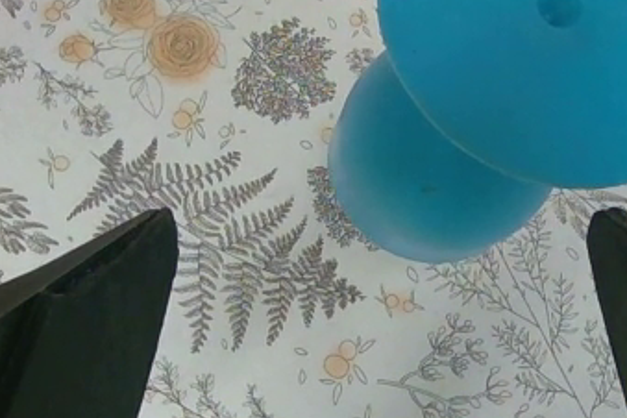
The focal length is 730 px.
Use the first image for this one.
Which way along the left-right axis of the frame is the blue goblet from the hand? right
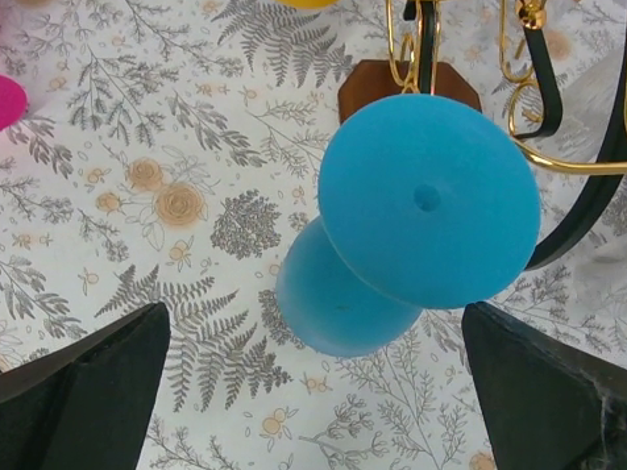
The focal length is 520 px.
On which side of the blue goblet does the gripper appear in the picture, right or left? left
